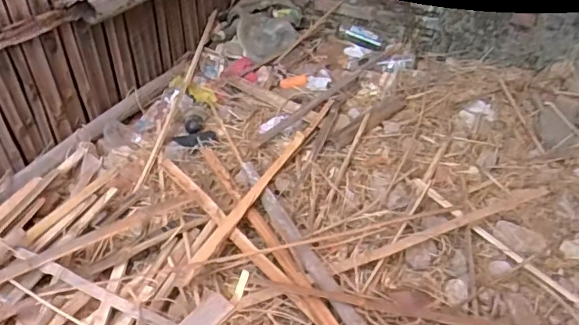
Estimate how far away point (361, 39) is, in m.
1.740
